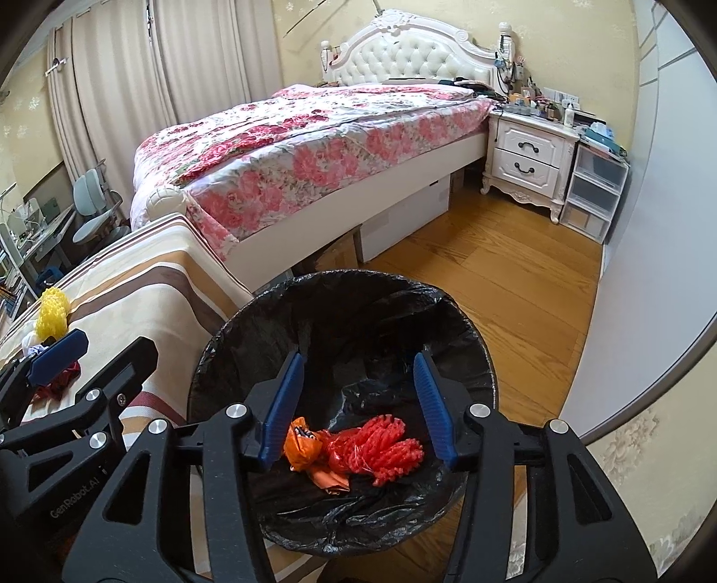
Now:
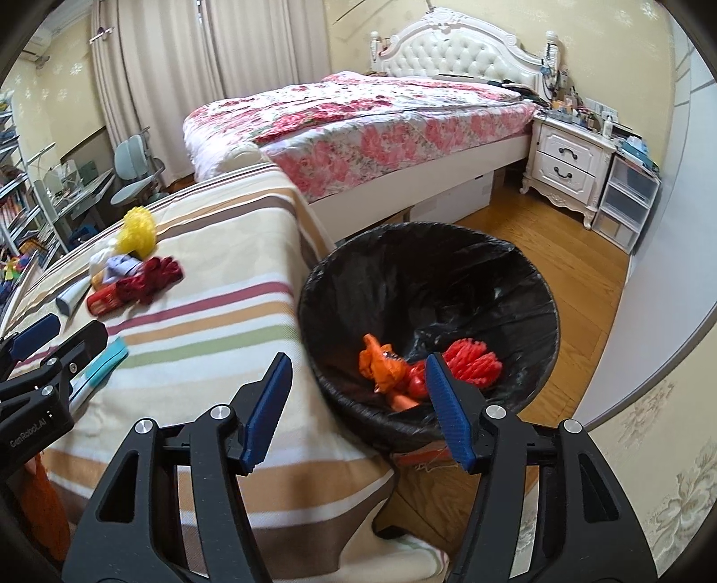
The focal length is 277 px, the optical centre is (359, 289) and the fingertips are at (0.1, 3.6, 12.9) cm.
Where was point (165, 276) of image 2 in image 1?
[65, 374]
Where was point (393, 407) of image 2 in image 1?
[314, 483]
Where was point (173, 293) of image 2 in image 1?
[73, 391]
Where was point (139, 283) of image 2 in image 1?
[45, 383]
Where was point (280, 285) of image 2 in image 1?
[144, 396]
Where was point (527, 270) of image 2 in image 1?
[461, 326]
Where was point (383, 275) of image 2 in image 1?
[294, 336]
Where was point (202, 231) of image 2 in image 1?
[99, 315]
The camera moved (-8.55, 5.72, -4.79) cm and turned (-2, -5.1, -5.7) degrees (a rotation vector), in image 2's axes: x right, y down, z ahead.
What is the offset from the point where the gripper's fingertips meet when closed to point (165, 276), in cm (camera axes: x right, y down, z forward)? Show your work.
Same point in image 1: (65, 374)
Lens distortion: too large to triangulate
Depth ≈ 20.2 cm
Right of the camera ≈ -17.3 cm
Down from the camera ≈ -1.2 cm
Offset = (right, down, depth) - fingertips = (-17.3, -1.2, 20.2) - (0.1, 3.6, 12.9) = (-17.4, -4.8, 7.3) cm
Between the fingers? no
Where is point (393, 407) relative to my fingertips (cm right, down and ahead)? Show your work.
Same point in image 1: (314, 483)
Lens distortion: too large to triangulate
Depth ≈ 29.5 cm
Right of the camera ≈ 3.8 cm
Down from the camera ≈ 13.5 cm
Offset = (right, down, depth) - fingertips = (3.8, 13.5, 29.5) - (0.1, 3.6, 12.9) = (3.7, 9.9, 16.6) cm
Between the fingers? no
